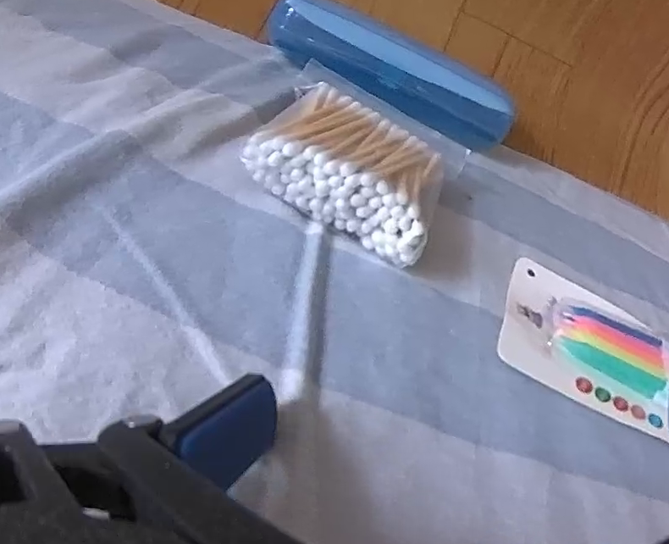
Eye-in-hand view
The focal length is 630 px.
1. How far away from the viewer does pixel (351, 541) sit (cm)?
13.7 centimeters
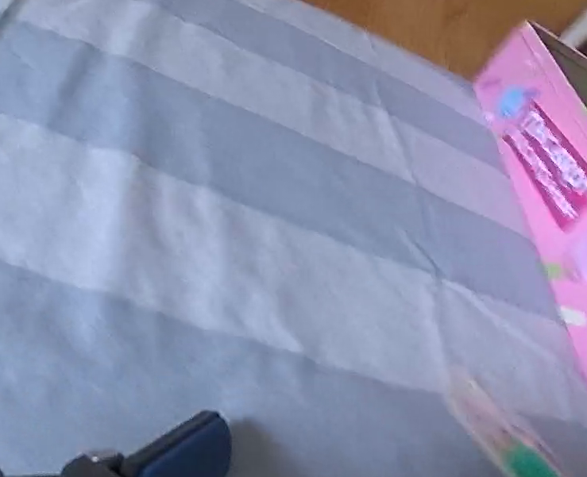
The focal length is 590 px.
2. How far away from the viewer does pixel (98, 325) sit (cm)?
15.6 centimeters
